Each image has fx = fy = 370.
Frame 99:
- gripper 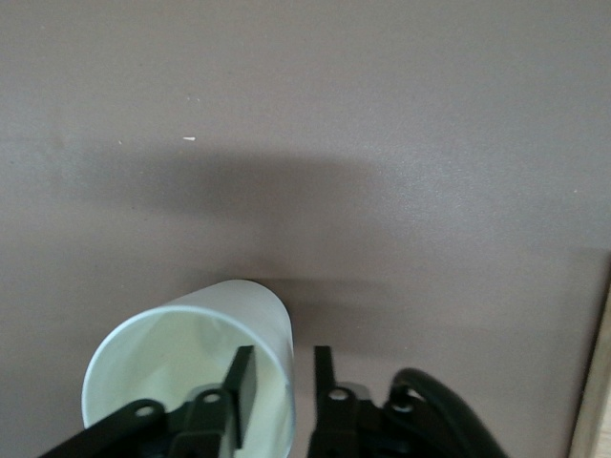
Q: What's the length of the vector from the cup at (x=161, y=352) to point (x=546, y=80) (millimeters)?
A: Estimated: 229 mm.
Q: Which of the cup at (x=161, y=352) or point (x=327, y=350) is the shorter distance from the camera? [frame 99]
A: I'd say point (x=327, y=350).
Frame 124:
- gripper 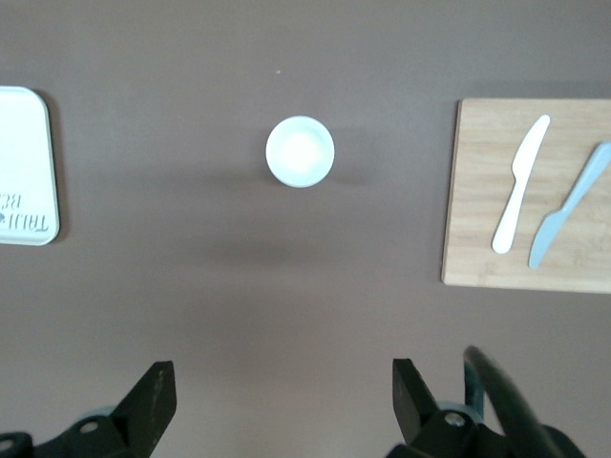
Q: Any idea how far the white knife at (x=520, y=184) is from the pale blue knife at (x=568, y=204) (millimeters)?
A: It's about 64 mm.
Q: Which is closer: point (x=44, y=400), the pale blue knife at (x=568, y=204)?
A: The pale blue knife at (x=568, y=204), it seems.
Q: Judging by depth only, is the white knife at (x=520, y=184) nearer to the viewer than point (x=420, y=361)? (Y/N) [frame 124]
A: Y
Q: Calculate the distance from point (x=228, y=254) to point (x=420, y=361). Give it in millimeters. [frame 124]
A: That's roughly 316 mm.
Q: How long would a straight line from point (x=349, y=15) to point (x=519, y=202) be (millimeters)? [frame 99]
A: Just about 127 mm.
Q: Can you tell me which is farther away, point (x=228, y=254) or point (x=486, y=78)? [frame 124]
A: Point (x=228, y=254) is more distant.
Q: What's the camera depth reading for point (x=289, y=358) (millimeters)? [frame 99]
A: 150 mm from the camera.
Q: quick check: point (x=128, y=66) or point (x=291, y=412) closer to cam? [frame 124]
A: Point (x=128, y=66), I think.
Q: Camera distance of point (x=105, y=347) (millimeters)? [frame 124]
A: Looks like 576 mm.
